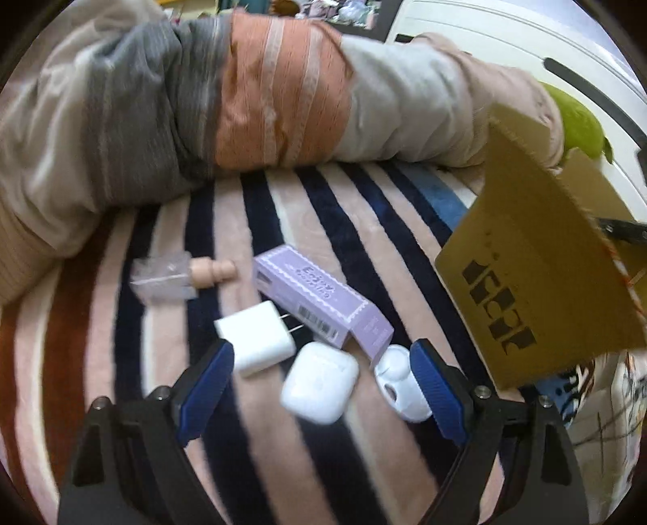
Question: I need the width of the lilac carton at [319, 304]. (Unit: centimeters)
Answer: ~3.9 cm.

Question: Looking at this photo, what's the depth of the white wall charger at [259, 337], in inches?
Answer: ~6.1 in.

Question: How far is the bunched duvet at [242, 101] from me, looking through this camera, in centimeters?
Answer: ~19.1 cm.

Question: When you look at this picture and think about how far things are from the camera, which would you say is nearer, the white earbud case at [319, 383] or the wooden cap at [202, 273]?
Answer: The white earbud case.

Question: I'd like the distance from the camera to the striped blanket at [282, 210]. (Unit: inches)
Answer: ~10.2 in.

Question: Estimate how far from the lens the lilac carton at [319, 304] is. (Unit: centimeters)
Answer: ~15.6 cm.

